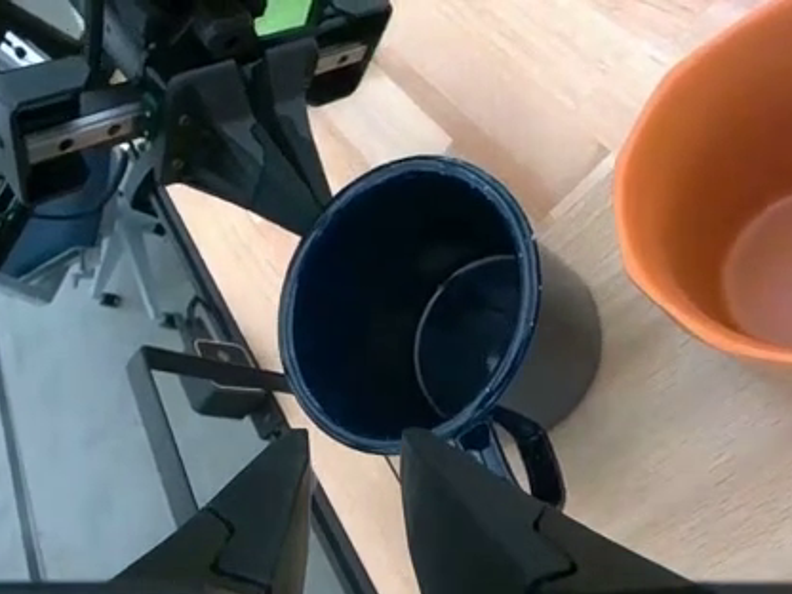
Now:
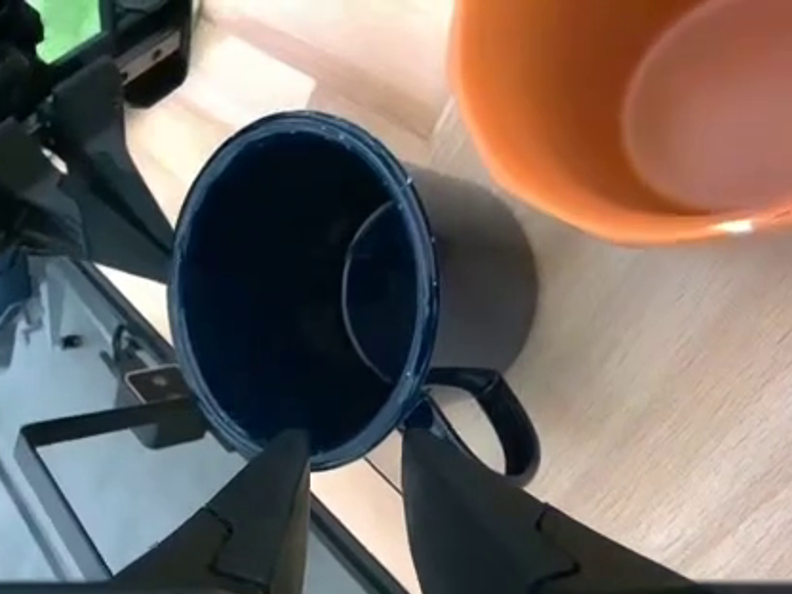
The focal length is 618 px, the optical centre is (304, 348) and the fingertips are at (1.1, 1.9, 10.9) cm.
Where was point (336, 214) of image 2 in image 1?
[436, 249]
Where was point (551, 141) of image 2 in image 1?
[670, 254]
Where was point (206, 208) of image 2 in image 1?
[353, 205]
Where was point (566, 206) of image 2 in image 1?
[675, 303]
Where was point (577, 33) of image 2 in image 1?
[717, 173]
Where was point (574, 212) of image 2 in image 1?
[680, 309]
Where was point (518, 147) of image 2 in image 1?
[648, 249]
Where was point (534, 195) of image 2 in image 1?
[652, 287]
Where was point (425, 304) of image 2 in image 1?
[515, 348]
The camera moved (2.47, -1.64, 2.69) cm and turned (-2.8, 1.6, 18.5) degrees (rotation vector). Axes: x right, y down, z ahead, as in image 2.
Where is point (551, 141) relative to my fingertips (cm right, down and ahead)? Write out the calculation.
In image 1: (670, 254)
Lens distortion: small
Corrected for the turn = (670, 254) rotated by (2.8, -1.6, -18.5) degrees = (599, 116)
Disparity in x = 599 - 551 = 48 px
Pixels from centre = 599 - 304 = 295 px
Depth = (focal length × move right - pixels from centre × move ahead) / disparity = (618 × 2.47 - 295 × 2.69) / 48 = (1526.46 - 793.55) / 48 = 732.91 / 48 = 15.3 cm
Right of the camera = (x - centre x) × depth / focal length = (551 - 304) × 15.3 / 618 = 6.1 cm
Down from the camera = (y - centre y) × depth / focal length = (141 - 348) × 15.3 / 618 = -5.1 cm
Offset = (right, down, depth) - fingertips = (6.1, -5.1, 15.3) - (1.1, 1.9, 10.9) = (5.0, -7.0, 4.4) cm
Would the fingertips close on that exact spot? no
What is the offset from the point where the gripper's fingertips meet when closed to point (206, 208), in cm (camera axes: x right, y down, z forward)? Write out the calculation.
In image 1: (353, 205)
Lens distortion: small
Corrected for the turn = (353, 205) rotated by (2.8, -1.6, -18.5) degrees = (283, 168)
Disparity in x = 283 - 206 = 77 px
Pixels from centre = 283 - 304 = -21 px
Depth = (focal length × move right - pixels from centre × move ahead) / disparity = (618 × 2.47 - (-21) × 2.69) / 77 = (1526.46 - (-56.49)) / 77 = 1582.95 / 77 = 20.6 cm
Right of the camera = (x - centre x) × depth / focal length = (206 - 304) × 20.6 / 618 = -3.3 cm
Down from the camera = (y - centre y) × depth / focal length = (208 - 348) × 20.6 / 618 = -4.7 cm
Offset = (right, down, depth) - fingertips = (-3.3, -4.7, 20.6) - (1.1, 1.9, 10.9) = (-4.4, -6.6, 9.7) cm
Would the fingertips close on that exact spot? no
